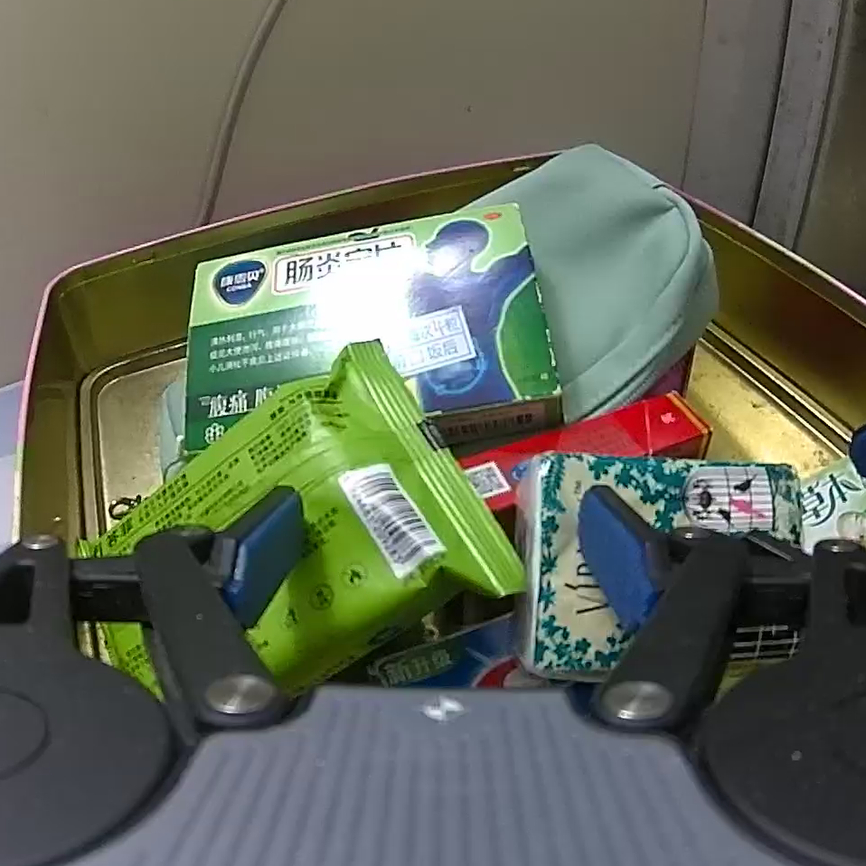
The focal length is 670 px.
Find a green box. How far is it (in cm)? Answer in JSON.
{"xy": [447, 290], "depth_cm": 22.0}
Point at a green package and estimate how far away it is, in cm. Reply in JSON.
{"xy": [401, 535], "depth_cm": 15.4}
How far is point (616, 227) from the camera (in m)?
0.248
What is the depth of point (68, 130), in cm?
28.3
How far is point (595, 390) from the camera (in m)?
0.220
